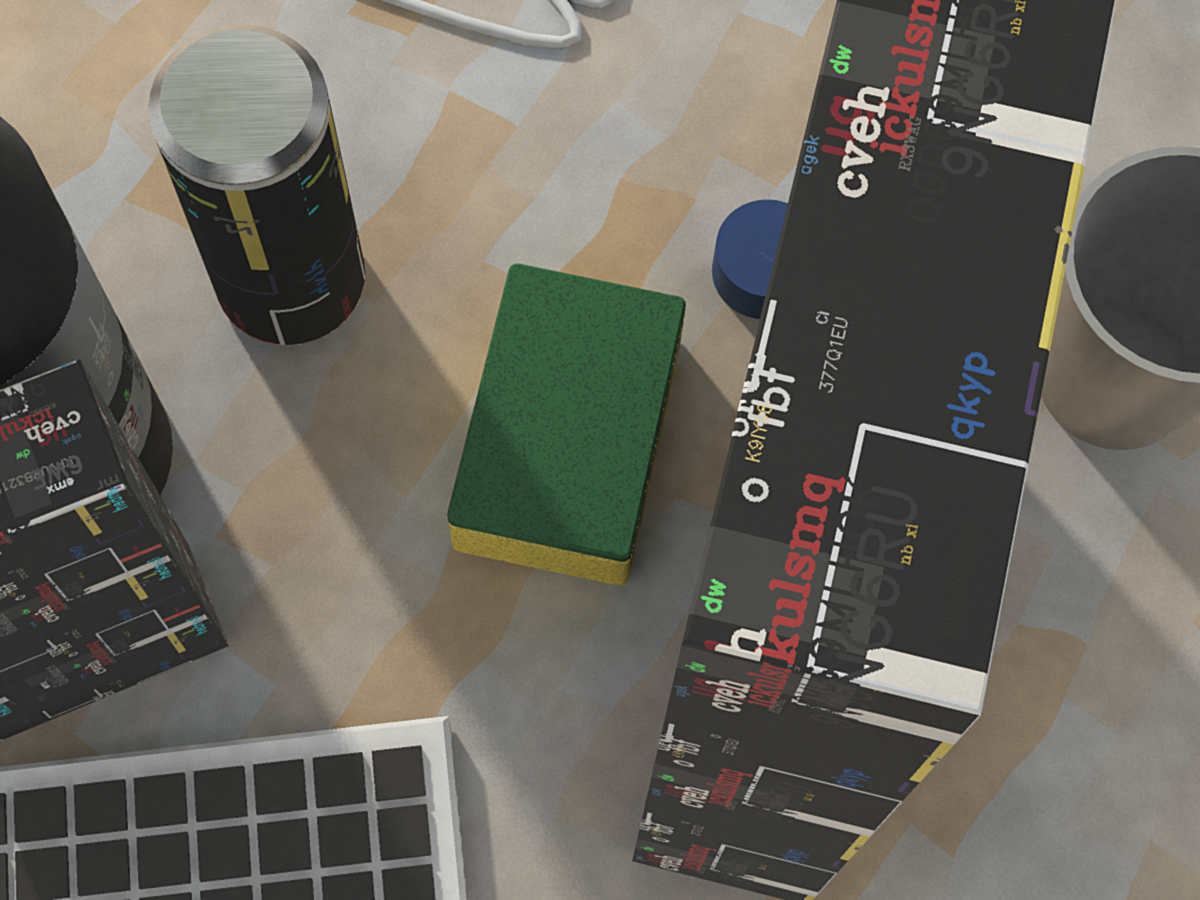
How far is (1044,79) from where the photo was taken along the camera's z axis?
0.439 meters

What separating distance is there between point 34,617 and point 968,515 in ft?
0.983

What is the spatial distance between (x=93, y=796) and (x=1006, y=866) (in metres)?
0.295

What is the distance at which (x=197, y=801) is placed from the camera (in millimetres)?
661

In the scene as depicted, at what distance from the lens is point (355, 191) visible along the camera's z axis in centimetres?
75.2

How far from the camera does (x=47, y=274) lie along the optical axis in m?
0.548

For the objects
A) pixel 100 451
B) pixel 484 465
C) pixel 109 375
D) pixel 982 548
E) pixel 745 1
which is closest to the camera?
pixel 982 548

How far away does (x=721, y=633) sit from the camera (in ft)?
1.304

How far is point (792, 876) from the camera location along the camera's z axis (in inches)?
24.54

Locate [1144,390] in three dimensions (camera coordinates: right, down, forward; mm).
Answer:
(170, -19, 649)

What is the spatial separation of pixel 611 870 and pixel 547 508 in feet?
0.390

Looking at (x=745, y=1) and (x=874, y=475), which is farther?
(x=745, y=1)

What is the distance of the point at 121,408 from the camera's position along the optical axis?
64.2cm

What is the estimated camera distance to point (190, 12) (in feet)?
2.542

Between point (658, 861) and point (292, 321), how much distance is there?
0.219 meters

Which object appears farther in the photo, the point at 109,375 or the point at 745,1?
the point at 745,1

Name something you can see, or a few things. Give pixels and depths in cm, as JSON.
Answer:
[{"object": "cup", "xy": [1133, 302], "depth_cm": 73.4}]

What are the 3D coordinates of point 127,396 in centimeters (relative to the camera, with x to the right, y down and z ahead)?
(-14.7, -1.7, 64.6)
